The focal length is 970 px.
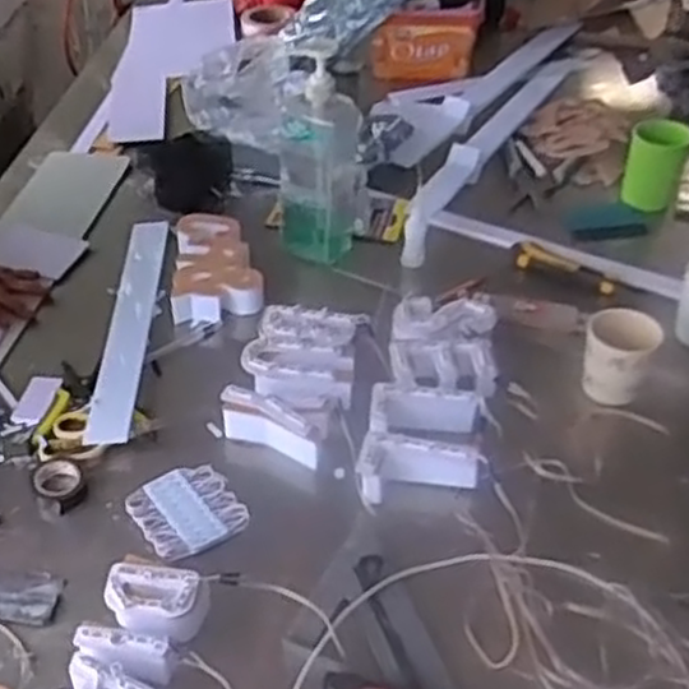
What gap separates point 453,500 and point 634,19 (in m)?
1.27

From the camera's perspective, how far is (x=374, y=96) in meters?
1.77

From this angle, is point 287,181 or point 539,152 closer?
point 287,181

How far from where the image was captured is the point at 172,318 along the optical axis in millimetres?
1191

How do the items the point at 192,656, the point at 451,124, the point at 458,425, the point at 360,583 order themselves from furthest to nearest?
the point at 451,124 → the point at 458,425 → the point at 360,583 → the point at 192,656

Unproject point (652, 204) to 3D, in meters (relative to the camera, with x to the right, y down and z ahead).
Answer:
(0.412, -0.188, 1.412)

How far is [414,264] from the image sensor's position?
1291 millimetres

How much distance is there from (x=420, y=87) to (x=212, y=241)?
584 mm

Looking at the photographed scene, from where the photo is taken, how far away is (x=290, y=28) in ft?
5.49

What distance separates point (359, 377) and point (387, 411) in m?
0.09

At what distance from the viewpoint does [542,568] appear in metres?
0.90

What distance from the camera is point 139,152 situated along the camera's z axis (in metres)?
1.48

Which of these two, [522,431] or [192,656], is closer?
[192,656]

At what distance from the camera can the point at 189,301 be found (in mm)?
1198

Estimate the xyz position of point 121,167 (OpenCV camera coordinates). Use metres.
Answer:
(-0.340, -0.268, 1.453)

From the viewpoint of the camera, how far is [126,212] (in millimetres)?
1382

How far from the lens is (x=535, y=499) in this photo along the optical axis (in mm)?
957

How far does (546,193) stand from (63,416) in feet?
2.46

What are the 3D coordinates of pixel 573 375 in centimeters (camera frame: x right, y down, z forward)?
(24.6, 3.6, 111.2)

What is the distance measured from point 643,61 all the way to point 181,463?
46.68 inches

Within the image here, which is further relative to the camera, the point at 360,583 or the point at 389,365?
the point at 389,365

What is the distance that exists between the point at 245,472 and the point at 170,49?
1.09 meters

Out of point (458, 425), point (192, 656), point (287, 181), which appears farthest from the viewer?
point (287, 181)
